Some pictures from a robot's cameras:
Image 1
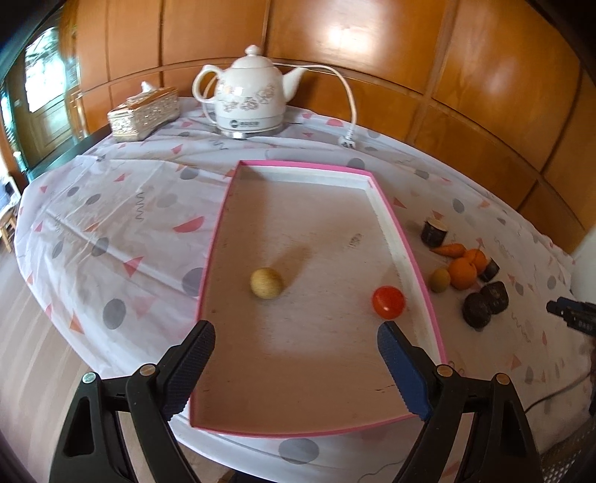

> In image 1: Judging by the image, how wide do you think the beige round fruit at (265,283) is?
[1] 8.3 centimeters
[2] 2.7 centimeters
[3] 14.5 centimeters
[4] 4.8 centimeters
2
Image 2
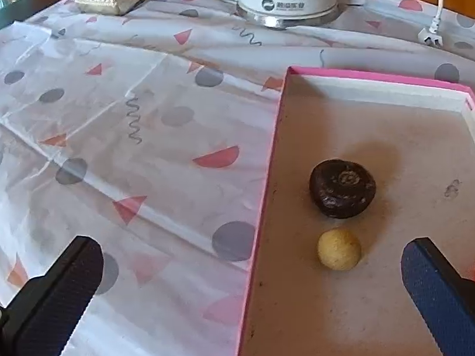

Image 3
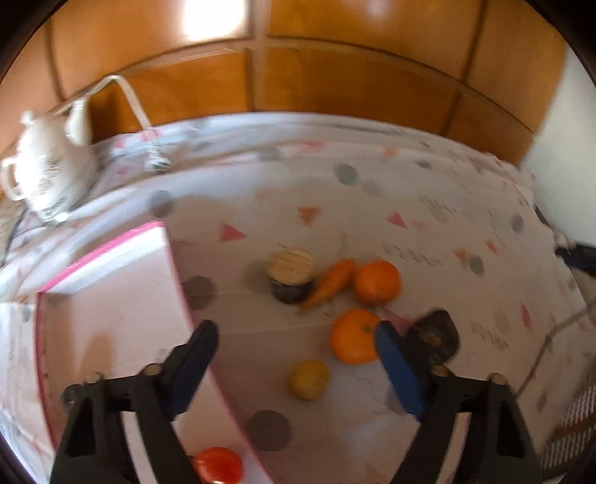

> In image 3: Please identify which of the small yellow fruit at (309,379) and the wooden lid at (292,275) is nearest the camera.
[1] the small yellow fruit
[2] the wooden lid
1
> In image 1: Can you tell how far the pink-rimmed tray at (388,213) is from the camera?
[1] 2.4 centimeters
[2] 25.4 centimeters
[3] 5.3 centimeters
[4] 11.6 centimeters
2
